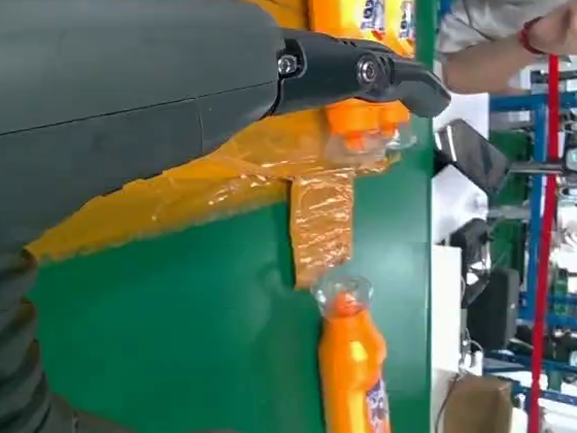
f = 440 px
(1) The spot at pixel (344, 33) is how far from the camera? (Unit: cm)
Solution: 38.7 cm
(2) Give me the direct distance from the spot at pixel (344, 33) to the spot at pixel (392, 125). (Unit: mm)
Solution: 132 mm
